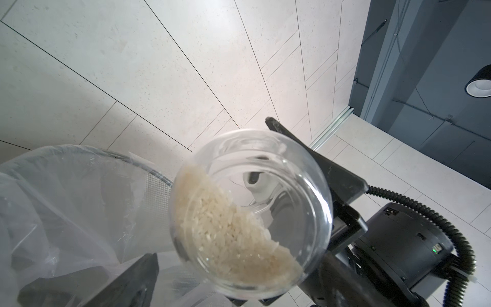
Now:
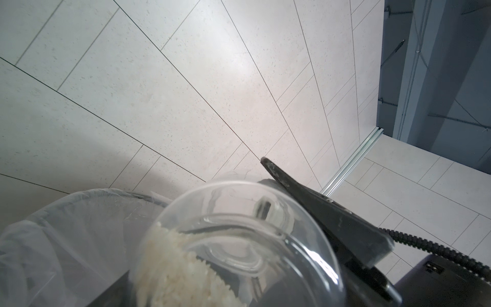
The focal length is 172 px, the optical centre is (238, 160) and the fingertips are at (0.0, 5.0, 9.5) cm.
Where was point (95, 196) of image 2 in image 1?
[68, 152]
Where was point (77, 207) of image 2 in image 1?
[49, 162]
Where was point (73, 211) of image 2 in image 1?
[46, 166]
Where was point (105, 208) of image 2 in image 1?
[81, 165]
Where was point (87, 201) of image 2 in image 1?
[61, 157]
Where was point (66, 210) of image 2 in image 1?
[38, 164]
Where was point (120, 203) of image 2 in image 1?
[96, 161]
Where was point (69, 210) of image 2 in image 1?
[41, 165]
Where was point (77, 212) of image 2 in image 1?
[51, 167]
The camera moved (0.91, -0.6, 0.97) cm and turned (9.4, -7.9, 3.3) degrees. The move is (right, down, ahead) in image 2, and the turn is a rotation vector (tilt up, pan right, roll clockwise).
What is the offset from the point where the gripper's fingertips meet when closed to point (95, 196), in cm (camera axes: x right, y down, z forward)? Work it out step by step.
Match in image 1: (68, 152)
Lens distortion: small
With the camera's turn undone = (68, 152) rotated by (-9.4, 7.9, -3.3) degrees = (109, 188)
Parallax in x = 109 - 95 = 14 px
Pixels from centre = 109 - 238 = -129 px
Depth = (focal length × move right - pixels from centre × move ahead) / parallax = (172 × 0.91 - (-129) × 0.97) / 14 = (156.52 - (-125.13)) / 14 = 281.65 / 14 = 20.1 cm
Right of the camera ≈ -16.8 cm
Down from the camera ≈ 3.8 cm
From the fingertips = (right, down, depth) - fingertips = (-16.8, 3.8, 20.1) - (0.0, 5.0, 9.5) = (-16.8, -1.2, 10.6) cm
Is that point where the fingertips would close? no
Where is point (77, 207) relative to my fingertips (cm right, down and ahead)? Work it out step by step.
Match in image 1: (49, 162)
Lens distortion: small
With the camera's turn undone = (49, 162) rotated by (-9.4, 7.9, -3.3) degrees = (93, 198)
Parallax in x = 93 - 77 = 16 px
Pixels from centre = 93 - 238 = -145 px
Depth = (focal length × move right - pixels from centre × move ahead) / parallax = (172 × 0.91 - (-145) × 0.97) / 16 = (156.52 - (-140.65)) / 16 = 297.17 / 16 = 18.6 cm
Right of the camera ≈ -17.5 cm
Down from the camera ≈ 4.7 cm
From the fingertips = (right, down, depth) - fingertips = (-17.5, 4.7, 18.6) - (0.0, 5.0, 9.5) = (-17.5, -0.3, 9.1) cm
Is that point where the fingertips would close? no
